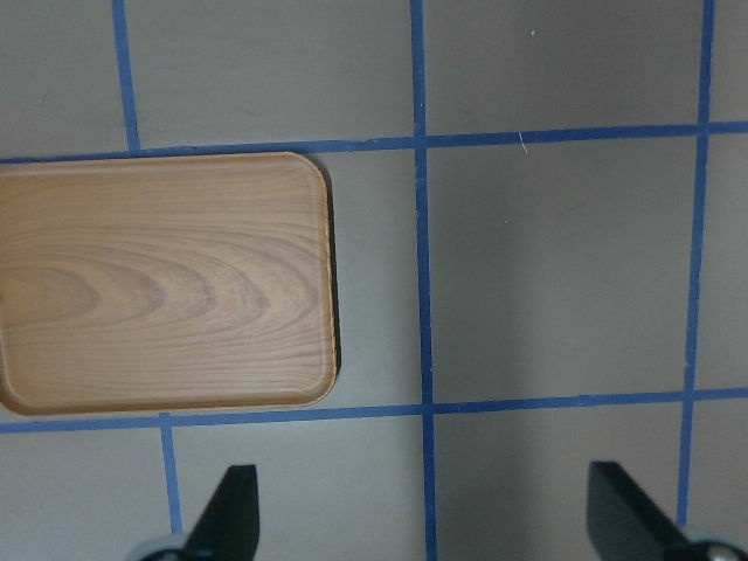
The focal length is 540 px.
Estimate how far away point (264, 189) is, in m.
0.467
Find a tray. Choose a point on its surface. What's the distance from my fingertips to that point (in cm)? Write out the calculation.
Where the fingertips would meet: at (419, 477), depth ≈ 16.0 cm
Tray: at (167, 281), depth ≈ 48.0 cm
Ahead = object depth - fingertip depth = 48.0 - 16.0 = 32.0 cm
Right of the fingertips ≈ -19.8 cm
Down from the fingertips ≈ -5.9 cm
Total distance = sqrt(ahead^2 + right^2 + down^2) = sqrt(32.0^2 + (-19.8)^2 + (-5.9)^2) = 38.1 cm
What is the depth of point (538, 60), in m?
0.454
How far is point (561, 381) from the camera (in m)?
0.501
